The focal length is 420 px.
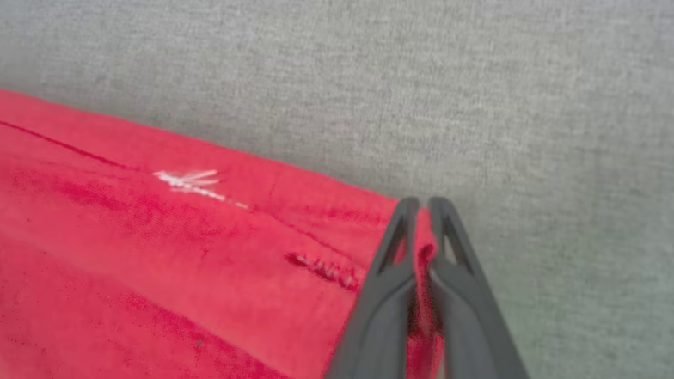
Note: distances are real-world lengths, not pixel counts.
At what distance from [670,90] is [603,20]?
0.104 feet

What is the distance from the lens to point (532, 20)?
130mm

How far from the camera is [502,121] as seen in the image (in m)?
0.13

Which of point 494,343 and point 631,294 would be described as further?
point 631,294

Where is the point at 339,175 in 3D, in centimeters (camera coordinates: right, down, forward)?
(0.1, -0.5, 14.1)

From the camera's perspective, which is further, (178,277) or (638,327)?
(178,277)

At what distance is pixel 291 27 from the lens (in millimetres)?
160

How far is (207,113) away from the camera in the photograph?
0.16 meters

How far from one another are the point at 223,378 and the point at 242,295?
27 millimetres

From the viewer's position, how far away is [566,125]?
0.396 feet

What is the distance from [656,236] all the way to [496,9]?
9.0 centimetres

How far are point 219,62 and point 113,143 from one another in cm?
4.6

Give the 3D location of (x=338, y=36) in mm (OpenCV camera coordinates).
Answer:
(1, -55, 152)

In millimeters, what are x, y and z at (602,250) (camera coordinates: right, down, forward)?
(78, 18, 112)

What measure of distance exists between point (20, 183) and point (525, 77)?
0.19 meters

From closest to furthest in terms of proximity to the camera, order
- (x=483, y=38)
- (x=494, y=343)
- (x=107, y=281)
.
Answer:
(x=494, y=343), (x=483, y=38), (x=107, y=281)

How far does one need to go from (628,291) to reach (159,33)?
0.19m

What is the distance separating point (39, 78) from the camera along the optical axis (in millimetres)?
196

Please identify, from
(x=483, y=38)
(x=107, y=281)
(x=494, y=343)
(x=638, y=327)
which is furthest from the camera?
(x=107, y=281)

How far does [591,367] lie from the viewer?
10.8 centimetres

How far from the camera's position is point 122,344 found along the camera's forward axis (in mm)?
154

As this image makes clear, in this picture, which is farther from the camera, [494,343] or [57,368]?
[57,368]

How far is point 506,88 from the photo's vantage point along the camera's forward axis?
12.9cm
